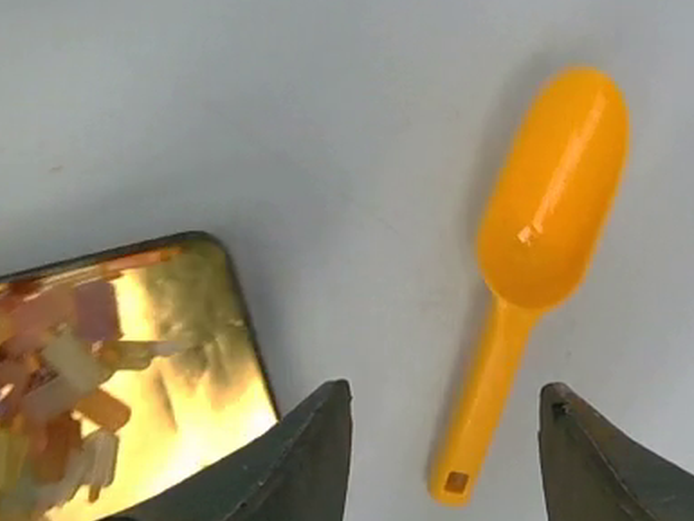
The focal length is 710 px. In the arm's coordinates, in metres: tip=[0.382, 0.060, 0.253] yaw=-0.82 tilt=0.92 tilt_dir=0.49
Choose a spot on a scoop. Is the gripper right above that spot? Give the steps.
Scoop: pixel (543, 220)
Going straight down, the gripper lands at: (304, 336)
Offset right in the picture ≈ 0.113 m
Offset up in the picture ≈ 0.058 m
Picture right, in the arm's axes = (cos(yaw), sin(yaw)) = (cos(-0.82), sin(-0.82)) = (0.682, -0.731)
Picture up, in the arm's axes = (-sin(yaw), cos(yaw)) = (0.731, 0.682)
Move = offset right × picture right + offset up × picture up = 0.113 × (0.682, -0.731) + 0.058 × (0.731, 0.682) = (0.119, -0.043) m
Target = tip + move = (0.382, 0.060) + (0.119, -0.043) = (0.501, 0.017) m
Length of the move = √(0.119² + (-0.043)²) = 0.127 m
Lined up (within 0.02 m)? 0.127 ≥ 0.02, so no
